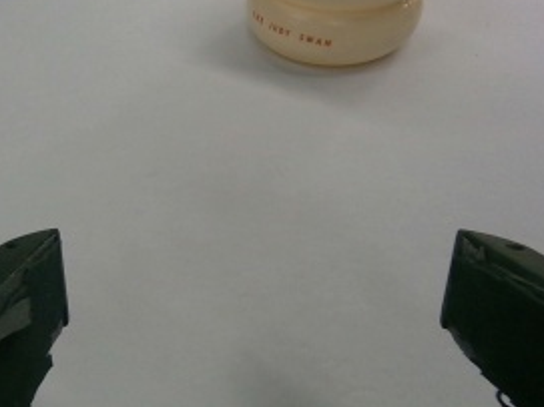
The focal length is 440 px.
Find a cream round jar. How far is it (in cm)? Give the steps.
Pixel: (330, 27)
Edge pixels: (251, 28), (414, 28)
Size in pixels = 414 - 251 = 163 px
Actual size ~ 9.1 cm
Depth = focal length * actual size / size in pixels = 440 * 9.1 / 163 = 24.6 cm
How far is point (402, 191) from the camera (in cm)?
19.2
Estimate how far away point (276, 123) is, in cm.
22.4
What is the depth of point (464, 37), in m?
0.266
